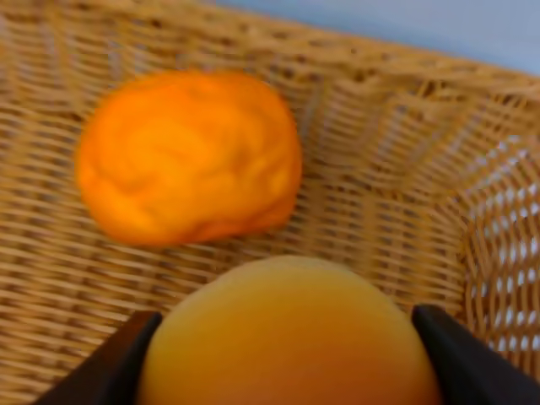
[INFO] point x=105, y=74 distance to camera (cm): 20.8
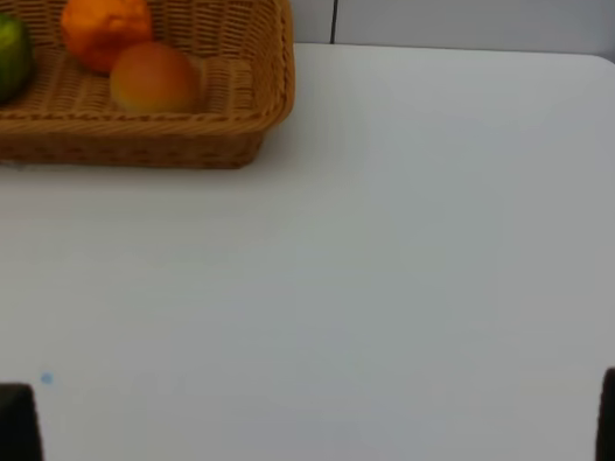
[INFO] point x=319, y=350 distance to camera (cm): 43.5
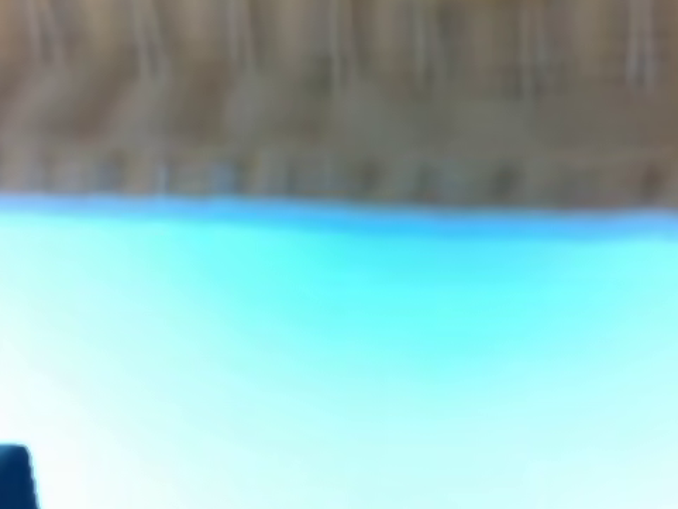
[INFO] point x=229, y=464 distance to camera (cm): 24.4
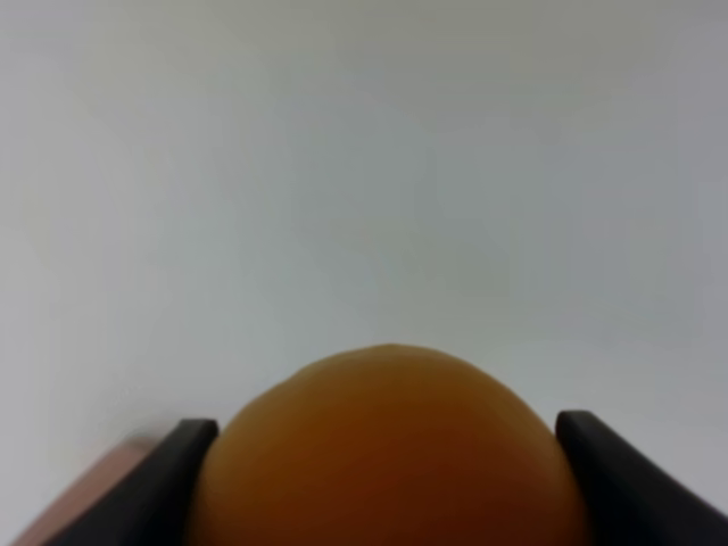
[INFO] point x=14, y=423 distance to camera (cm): 25.3
